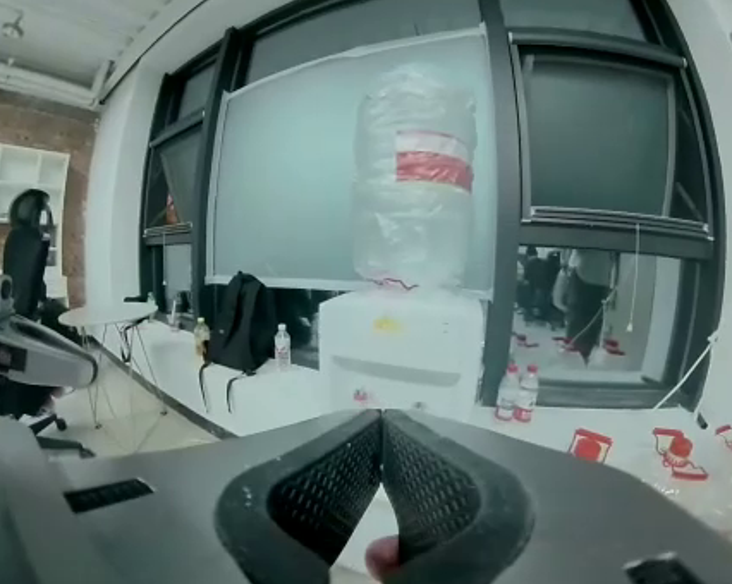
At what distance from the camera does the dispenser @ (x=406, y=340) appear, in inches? 17.0 inches
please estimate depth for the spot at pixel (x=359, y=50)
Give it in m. 1.029 meters
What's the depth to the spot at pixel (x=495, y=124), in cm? 79.4 centimeters
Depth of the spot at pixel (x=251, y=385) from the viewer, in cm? 105.5 centimeters
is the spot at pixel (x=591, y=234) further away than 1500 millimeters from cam no
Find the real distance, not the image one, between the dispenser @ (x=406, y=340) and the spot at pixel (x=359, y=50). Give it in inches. 57.0 inches
